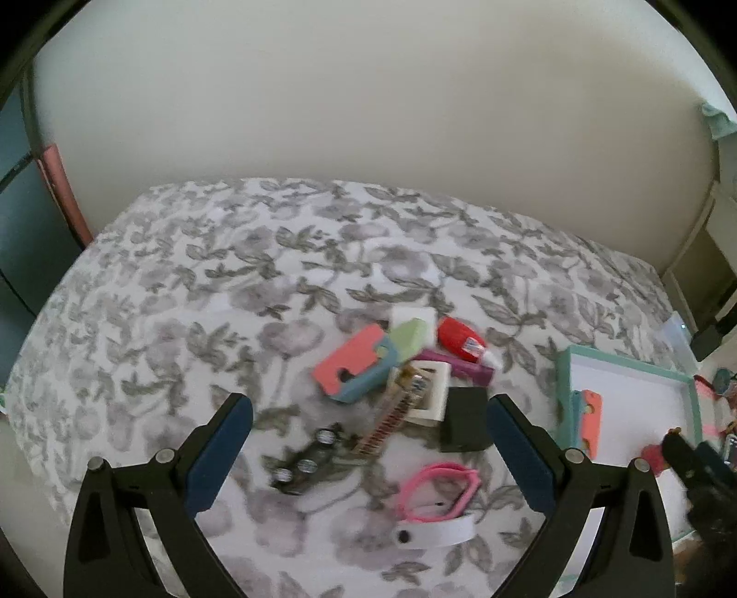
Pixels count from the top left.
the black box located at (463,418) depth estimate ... 20.3 cm.
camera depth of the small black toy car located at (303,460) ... 18.3 cm.
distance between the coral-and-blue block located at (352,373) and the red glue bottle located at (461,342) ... 10.7 cm.
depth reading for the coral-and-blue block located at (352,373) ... 23.3 cm.
